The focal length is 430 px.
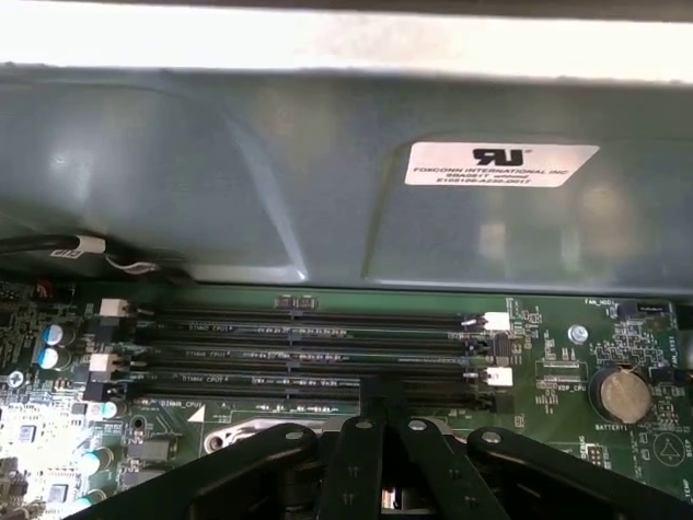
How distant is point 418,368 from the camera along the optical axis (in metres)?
0.172

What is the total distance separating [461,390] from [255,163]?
0.129 m

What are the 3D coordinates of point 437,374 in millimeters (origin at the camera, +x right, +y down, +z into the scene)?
(36, 46, 172)

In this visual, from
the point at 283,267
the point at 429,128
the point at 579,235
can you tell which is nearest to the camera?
the point at 429,128

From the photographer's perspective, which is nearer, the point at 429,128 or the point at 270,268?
the point at 429,128

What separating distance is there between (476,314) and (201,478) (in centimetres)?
12.2

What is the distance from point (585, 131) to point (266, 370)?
0.466 feet

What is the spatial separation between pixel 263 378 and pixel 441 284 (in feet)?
0.264

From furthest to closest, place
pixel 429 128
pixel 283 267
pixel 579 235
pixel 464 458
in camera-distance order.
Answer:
pixel 283 267, pixel 579 235, pixel 464 458, pixel 429 128

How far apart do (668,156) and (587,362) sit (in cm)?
12.9

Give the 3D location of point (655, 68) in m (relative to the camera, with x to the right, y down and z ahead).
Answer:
(0.026, -0.016, 0.035)

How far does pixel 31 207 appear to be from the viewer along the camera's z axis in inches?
4.40

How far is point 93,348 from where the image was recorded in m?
0.173

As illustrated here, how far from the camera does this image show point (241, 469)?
0.086 metres

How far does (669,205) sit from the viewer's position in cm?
9.0

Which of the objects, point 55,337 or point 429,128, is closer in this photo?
point 429,128

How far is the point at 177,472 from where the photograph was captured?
0.275ft

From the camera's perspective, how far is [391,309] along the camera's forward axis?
17.7cm

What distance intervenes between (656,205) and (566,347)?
101 millimetres

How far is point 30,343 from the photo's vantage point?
0.174 m

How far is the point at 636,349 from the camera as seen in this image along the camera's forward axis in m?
0.177

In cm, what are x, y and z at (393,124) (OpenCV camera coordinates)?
(0.7, -2.0, 6.3)

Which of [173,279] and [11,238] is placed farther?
[173,279]
